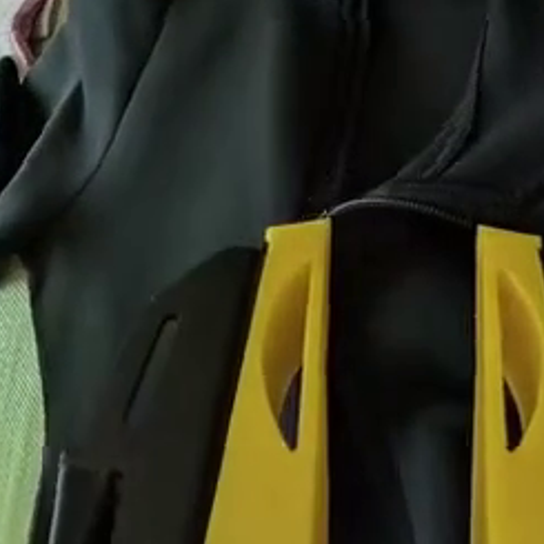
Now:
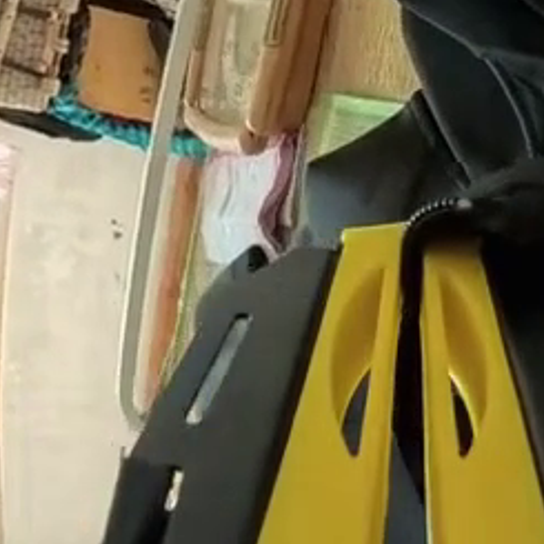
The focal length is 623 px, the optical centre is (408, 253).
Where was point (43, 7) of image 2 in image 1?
out of view
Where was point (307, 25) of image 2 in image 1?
out of view
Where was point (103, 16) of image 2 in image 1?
out of view
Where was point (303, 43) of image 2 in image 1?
out of view
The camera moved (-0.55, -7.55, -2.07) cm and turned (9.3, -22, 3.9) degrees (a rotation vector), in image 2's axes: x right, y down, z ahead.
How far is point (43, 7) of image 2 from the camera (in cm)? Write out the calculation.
Same point in image 1: out of view, so can't triangulate
Estimated depth ≈ 203.5 cm
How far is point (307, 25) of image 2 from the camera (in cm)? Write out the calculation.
Same point in image 1: out of view, so can't triangulate
Estimated depth ≈ 66.5 cm
